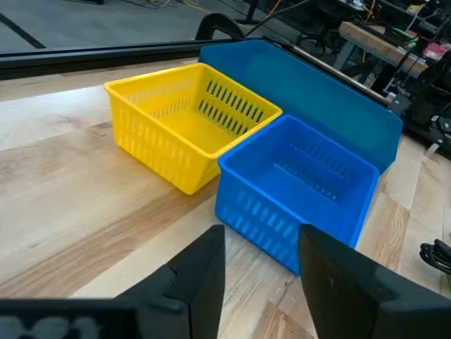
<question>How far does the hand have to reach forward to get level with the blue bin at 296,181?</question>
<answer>24.0 cm</answer>
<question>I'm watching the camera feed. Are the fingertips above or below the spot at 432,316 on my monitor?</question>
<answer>Above</answer>
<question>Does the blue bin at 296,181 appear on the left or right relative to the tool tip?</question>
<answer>Right</answer>
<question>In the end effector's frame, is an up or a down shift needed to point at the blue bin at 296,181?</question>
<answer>Down</answer>
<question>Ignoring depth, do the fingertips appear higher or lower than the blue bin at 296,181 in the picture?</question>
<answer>Lower</answer>
